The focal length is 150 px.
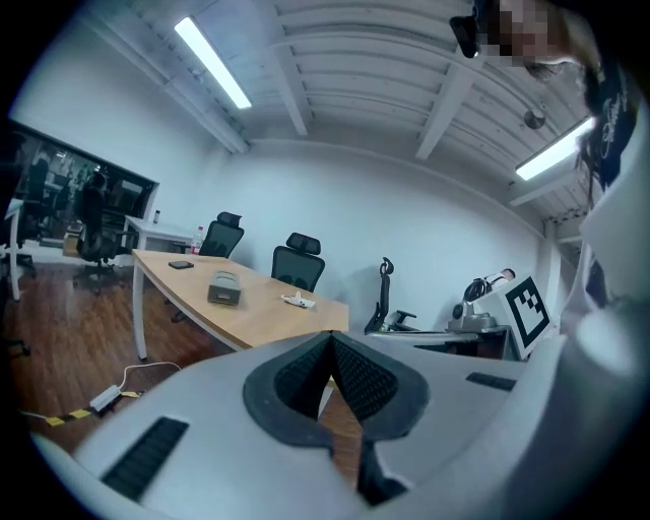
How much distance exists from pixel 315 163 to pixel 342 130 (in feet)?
2.162

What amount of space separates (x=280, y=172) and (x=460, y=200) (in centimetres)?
268.5

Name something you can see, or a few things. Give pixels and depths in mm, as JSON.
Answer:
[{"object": "box", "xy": [223, 290], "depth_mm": 497}]

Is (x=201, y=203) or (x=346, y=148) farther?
(x=201, y=203)

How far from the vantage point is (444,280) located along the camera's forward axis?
67.24 inches

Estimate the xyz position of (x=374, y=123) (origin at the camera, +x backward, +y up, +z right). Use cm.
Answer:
(-167.5, 188.7, 66.0)

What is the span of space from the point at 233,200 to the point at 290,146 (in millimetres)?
1284

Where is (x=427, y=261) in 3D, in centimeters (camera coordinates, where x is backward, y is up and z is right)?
(-175.7, -3.8, 128.0)

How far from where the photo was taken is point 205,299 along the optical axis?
1.570 ft

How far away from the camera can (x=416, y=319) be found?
5.694ft

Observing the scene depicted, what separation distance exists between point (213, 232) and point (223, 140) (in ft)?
5.696

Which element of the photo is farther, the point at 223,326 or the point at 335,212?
the point at 335,212

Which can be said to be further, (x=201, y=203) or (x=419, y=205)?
(x=201, y=203)

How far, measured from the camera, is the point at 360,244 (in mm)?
1901

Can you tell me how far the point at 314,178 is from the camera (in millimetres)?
2022

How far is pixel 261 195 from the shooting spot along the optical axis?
6.992 ft

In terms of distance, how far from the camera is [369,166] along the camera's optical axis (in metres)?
1.910

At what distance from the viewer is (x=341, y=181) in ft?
6.437
